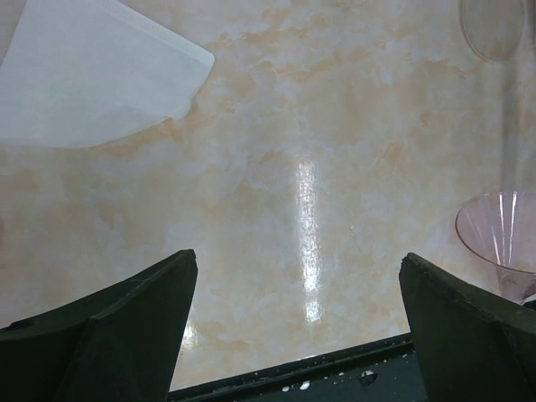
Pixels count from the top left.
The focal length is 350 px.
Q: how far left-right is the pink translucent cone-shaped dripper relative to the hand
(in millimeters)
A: right by 258
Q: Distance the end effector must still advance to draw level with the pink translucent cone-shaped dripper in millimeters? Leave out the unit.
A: 151
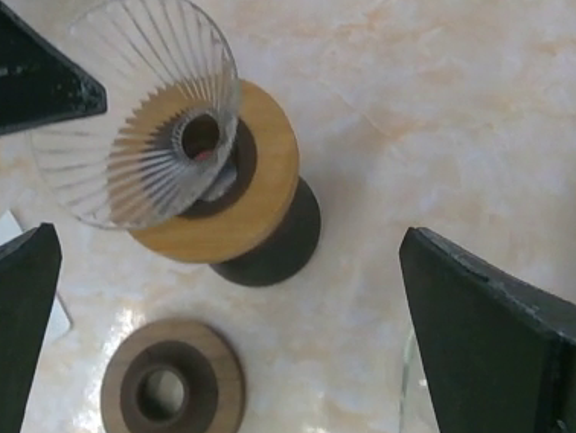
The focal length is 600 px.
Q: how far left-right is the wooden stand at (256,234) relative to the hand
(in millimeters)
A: right by 9
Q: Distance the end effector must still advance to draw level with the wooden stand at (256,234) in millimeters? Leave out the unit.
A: 75
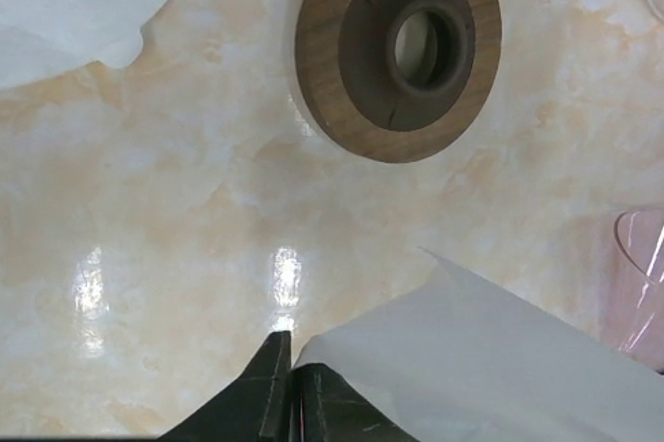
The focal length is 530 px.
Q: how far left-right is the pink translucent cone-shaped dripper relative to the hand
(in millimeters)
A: right by 270
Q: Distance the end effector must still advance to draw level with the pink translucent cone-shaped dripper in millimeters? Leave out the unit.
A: 153
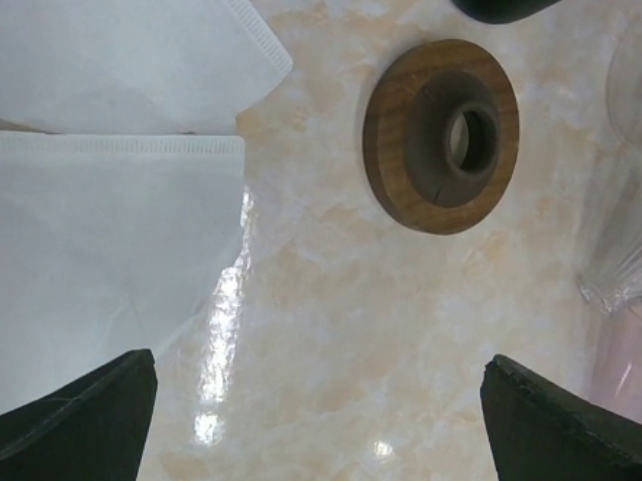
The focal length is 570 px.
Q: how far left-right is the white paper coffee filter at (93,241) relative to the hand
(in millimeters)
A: left by 89
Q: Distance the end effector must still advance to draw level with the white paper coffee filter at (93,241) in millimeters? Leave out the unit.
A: 79
